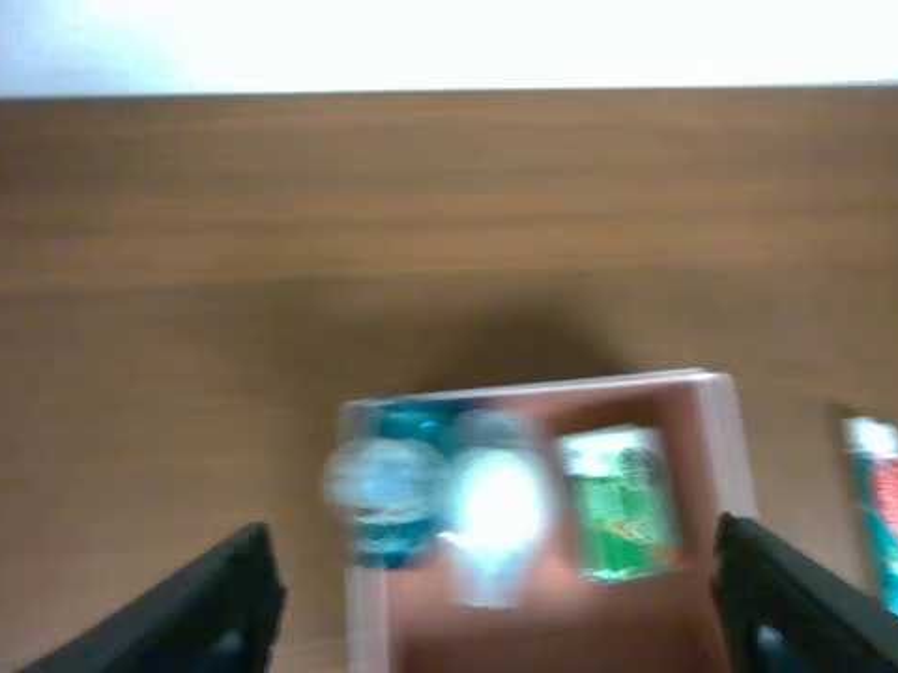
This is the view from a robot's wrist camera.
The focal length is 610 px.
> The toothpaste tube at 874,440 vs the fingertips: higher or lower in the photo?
In the photo, the toothpaste tube at 874,440 appears higher than the fingertips.
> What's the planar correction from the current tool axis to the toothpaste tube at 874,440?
It's 25.2 cm to the right and 17.2 cm down.
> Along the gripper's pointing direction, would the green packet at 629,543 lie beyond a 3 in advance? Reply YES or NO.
YES.
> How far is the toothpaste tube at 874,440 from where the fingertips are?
Distance is 40.6 cm.
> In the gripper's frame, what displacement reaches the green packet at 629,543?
The TCP reaches the green packet at 629,543 after a tool-frame translation of 7.5 cm to the right, 20.0 cm down and 20.3 cm forward.
